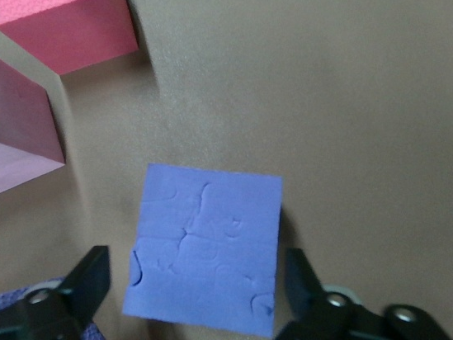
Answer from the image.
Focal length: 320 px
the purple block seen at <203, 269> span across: 0.057 m.
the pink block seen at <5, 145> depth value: 0.153 m.
